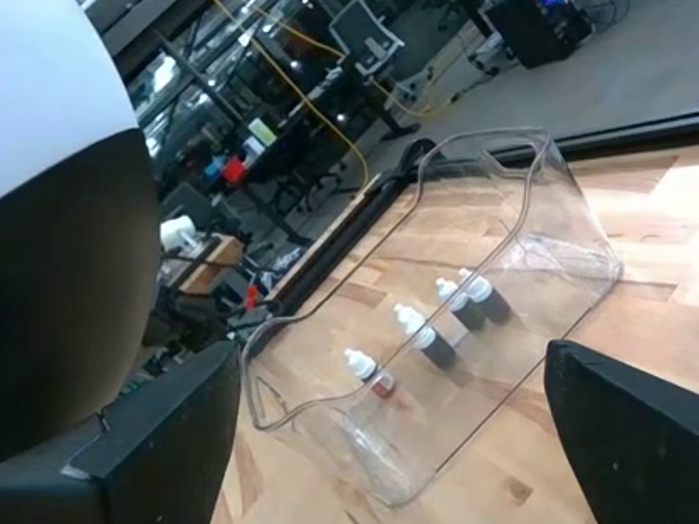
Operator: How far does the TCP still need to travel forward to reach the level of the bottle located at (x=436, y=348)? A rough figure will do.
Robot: Something like 29 centimetres.
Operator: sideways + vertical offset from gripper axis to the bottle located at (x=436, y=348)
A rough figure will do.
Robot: It's 5 centimetres to the right and 15 centimetres down.
